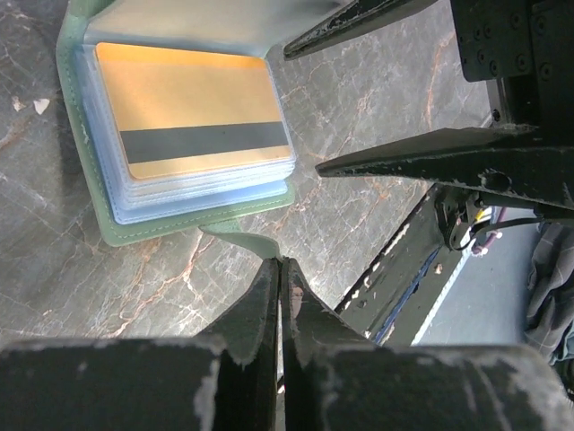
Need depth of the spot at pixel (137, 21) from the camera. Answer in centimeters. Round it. 15
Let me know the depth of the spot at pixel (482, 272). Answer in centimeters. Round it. 52
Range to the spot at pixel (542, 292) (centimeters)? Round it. 68
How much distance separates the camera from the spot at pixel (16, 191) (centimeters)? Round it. 15
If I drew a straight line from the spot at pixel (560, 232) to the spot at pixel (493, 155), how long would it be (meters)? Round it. 0.69
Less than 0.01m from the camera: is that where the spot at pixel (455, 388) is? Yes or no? No
